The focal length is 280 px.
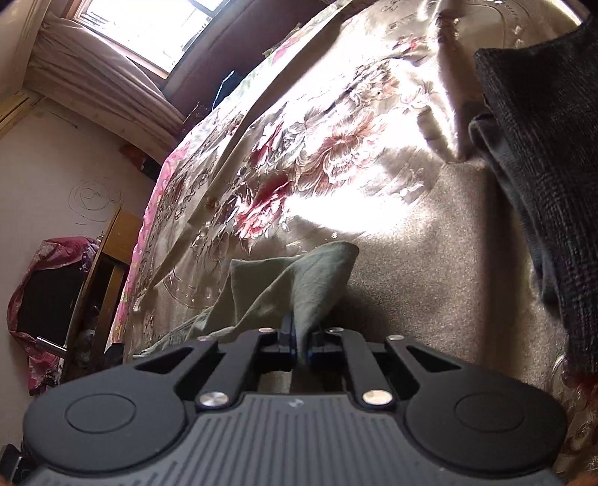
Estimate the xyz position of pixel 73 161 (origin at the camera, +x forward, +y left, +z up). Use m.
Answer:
(1.739, 1.908, 0.783)

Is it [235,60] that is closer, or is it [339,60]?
[339,60]

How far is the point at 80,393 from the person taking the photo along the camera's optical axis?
4.5 centimetres

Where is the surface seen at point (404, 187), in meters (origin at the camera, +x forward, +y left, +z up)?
(0.181, -0.076, 0.045)

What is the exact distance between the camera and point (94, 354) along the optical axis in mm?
1044

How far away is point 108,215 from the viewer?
1.902 meters

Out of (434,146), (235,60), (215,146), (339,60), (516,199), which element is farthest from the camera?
(235,60)

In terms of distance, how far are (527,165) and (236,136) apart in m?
0.541

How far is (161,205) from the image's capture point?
916mm

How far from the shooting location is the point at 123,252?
1381mm

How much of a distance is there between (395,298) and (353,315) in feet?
0.101

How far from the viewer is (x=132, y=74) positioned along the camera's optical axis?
1649 millimetres

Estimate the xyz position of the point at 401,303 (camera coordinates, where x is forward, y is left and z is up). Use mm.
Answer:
(149, -60, -29)

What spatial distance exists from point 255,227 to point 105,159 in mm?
2527

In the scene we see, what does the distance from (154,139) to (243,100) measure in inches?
68.48

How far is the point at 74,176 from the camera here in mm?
1719

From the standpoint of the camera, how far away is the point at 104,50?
1.424m

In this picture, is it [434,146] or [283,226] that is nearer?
[434,146]

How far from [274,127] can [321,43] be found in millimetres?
240

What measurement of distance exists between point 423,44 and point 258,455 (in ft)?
1.123

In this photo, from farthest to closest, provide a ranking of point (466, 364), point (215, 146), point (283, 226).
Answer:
1. point (215, 146)
2. point (283, 226)
3. point (466, 364)

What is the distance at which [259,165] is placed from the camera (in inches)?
15.91

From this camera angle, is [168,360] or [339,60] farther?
[339,60]
